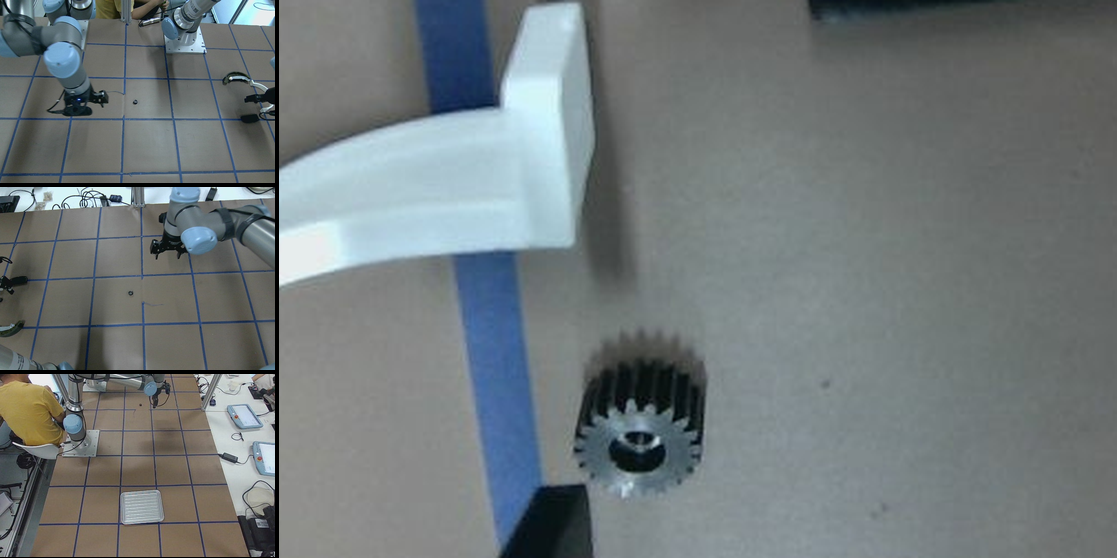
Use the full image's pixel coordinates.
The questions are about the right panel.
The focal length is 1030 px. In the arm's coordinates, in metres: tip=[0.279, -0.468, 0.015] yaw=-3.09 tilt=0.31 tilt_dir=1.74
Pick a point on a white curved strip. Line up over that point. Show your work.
White curved strip: pixel (328, 222)
Going straight down, the gripper lands at: (881, 397)
Offset right in the image ≈ -0.076 m
Offset up in the image ≈ 0.054 m
Image right, in the arm's axes = (cos(yaw), sin(yaw)) = (cos(-3.09), sin(-3.09)) = (-0.999, -0.052)
Image up, in the arm's axes = (-sin(yaw), cos(yaw)) = (0.052, -0.999)
Move = offset right · image right + offset up · image up = -0.076 · (-0.999, -0.052) + 0.054 · (0.052, -0.999) = (0.079, -0.050) m
New position = tip + move = (0.279, -0.468) + (0.079, -0.050) = (0.358, -0.518) m
Distance to move = √(0.079² + (-0.050)²) = 0.093 m
Lined up before the move (within 0.02 m)? 0.093 ≥ 0.02, so no
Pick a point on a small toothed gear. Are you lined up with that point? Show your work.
Small toothed gear: pixel (637, 417)
Going straight down, the gripper lands at: (881, 397)
Offset right in the image ≈ -0.042 m
Offset up in the image ≈ 0.007 m
Image right, in the arm's axes = (cos(yaw), sin(yaw)) = (cos(-3.09), sin(-3.09)) = (-0.999, -0.052)
Image up, in the arm's axes = (-sin(yaw), cos(yaw)) = (0.052, -0.999)
Move = offset right · image right + offset up · image up = -0.042 · (-0.999, -0.052) + 0.007 · (0.052, -0.999) = (0.042, -0.005) m
New position = tip + move = (0.279, -0.468) + (0.042, -0.005) = (0.321, -0.473) m
Distance to move = √(0.042² + (-0.005)²) = 0.042 m
Lined up (within 0.02 m)? 0.042 ≥ 0.02, so no
